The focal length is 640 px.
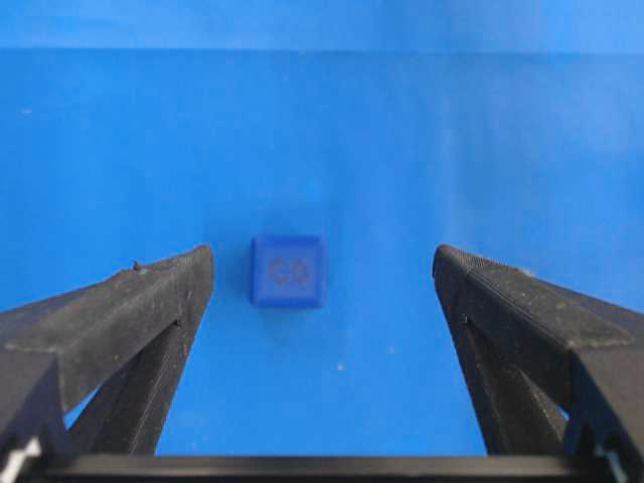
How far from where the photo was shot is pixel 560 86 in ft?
1.29

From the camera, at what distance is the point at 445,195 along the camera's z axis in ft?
1.26

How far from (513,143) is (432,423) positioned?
0.573 feet

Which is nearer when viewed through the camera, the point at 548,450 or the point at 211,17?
the point at 548,450

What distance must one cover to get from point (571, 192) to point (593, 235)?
0.03 meters

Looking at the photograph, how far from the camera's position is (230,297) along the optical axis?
1.221 ft

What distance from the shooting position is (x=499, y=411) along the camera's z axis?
0.417ft

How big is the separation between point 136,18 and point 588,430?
1.172 ft

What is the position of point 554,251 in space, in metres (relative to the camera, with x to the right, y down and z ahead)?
(0.148, 0.008, 0.386)

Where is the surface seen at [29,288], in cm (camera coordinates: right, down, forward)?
(-16.1, 2.9, 36.5)

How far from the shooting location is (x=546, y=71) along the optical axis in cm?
39.2

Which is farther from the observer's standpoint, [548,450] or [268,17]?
[268,17]

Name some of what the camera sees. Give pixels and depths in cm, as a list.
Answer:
- block [288,271]: 33.4 cm

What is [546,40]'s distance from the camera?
0.39 m

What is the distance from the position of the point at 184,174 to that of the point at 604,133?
0.840ft

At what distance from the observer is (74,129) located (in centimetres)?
37.2

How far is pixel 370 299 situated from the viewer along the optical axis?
1.239 feet
